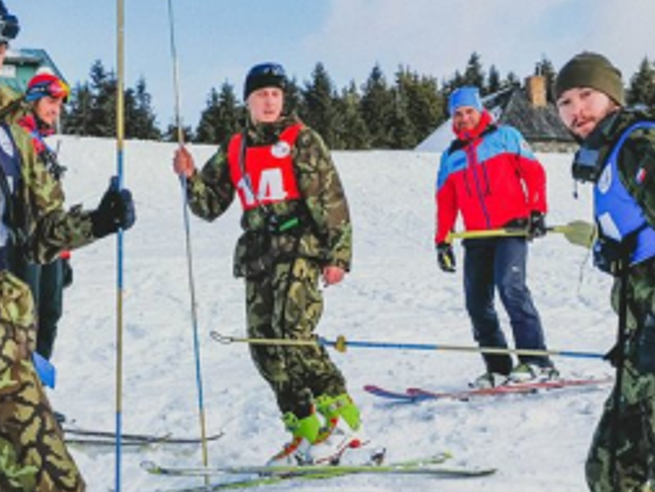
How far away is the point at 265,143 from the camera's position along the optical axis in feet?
21.1

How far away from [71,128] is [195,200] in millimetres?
61390

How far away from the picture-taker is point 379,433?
7.26 metres

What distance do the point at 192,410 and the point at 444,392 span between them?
2026mm

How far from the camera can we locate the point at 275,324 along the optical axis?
6455mm

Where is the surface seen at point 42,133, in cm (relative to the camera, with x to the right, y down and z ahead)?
(-219, -87, 786)

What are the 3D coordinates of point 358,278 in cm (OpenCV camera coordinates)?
(44, 49, 1547)

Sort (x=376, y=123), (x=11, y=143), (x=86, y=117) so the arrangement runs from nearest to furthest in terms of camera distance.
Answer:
(x=11, y=143) < (x=86, y=117) < (x=376, y=123)

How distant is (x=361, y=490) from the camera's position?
18.9 feet

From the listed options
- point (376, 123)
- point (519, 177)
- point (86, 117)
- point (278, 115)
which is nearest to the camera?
point (278, 115)

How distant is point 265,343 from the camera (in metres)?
6.31

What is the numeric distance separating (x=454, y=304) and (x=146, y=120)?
60657 mm

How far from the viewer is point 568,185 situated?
28001mm

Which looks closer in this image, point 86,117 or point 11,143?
point 11,143

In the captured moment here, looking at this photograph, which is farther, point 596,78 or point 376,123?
point 376,123

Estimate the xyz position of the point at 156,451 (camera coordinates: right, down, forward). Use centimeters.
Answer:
(-121, 146, 716)

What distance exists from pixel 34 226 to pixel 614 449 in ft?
7.42

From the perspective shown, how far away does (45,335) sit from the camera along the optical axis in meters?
7.58

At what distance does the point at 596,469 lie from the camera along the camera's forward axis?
3.92m

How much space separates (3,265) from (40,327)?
14.2 feet

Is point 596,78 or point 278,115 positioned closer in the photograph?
point 596,78

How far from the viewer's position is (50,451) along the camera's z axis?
3.31 metres

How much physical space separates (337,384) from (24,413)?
3.50 m
